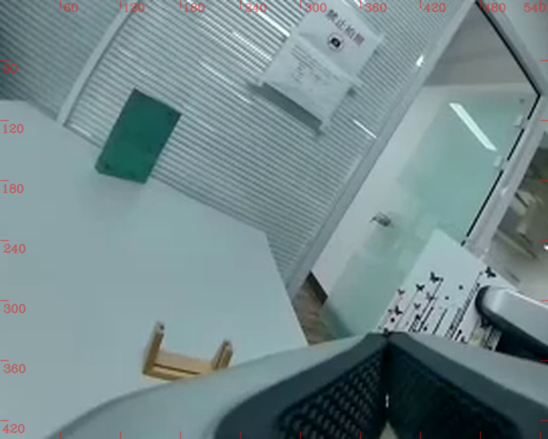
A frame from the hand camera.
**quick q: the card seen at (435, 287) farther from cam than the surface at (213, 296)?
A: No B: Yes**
A

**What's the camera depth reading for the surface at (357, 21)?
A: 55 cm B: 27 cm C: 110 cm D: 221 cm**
C

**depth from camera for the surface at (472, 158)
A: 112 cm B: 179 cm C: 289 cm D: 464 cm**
B

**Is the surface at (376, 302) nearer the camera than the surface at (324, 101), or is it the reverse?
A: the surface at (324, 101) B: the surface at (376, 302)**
A

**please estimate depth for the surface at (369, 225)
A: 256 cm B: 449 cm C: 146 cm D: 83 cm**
A

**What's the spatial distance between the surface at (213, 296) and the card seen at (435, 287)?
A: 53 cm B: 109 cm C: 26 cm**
A

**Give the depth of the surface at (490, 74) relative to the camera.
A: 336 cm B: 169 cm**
B

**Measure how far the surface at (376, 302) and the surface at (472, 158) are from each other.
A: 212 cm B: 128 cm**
B

